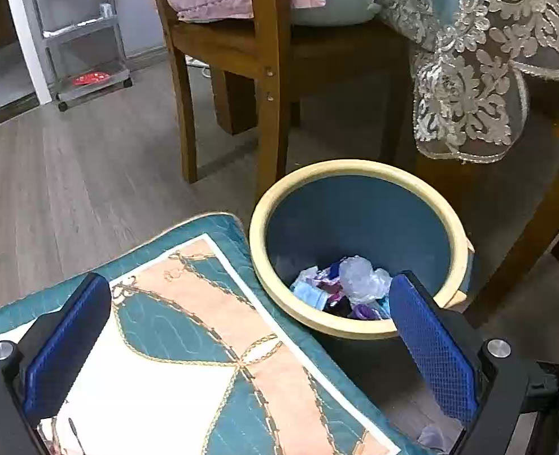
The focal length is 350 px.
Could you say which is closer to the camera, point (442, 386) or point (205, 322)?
point (442, 386)

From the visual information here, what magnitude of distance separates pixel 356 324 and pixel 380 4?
479mm

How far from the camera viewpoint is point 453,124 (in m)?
0.396

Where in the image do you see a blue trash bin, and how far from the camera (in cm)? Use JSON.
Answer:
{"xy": [282, 219], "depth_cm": 46.2}

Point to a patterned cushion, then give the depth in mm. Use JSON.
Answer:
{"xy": [197, 377], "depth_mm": 312}

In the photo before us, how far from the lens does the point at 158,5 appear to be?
56.8 cm

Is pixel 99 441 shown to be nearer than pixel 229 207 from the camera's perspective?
Yes

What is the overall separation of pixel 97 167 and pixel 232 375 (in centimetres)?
83.8

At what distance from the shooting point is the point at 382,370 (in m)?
0.533

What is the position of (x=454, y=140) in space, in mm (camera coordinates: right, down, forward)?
(235, -107, 410)

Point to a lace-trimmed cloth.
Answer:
[480,27]

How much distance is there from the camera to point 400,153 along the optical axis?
0.848m

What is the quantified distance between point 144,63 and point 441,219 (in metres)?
1.532

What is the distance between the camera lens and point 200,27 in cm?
52.2

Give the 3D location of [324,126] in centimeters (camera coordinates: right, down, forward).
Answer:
(14.4, -30.9, 104.0)

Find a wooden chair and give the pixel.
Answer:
(254,38)

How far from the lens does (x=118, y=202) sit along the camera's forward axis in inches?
32.09

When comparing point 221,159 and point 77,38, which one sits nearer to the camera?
point 221,159

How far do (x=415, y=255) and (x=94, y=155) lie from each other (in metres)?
0.948

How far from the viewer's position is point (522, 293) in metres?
0.607

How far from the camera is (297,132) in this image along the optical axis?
1.020 meters
